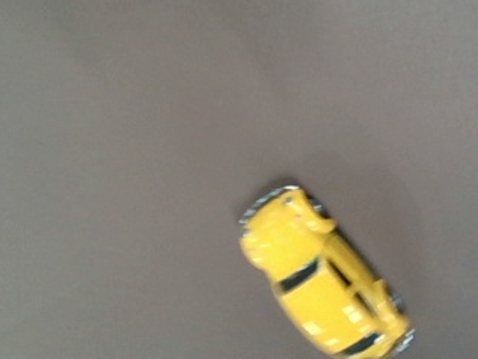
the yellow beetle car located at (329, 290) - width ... 5.0 cm
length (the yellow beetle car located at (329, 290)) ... 11.1 cm
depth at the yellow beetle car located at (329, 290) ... 29.6 cm
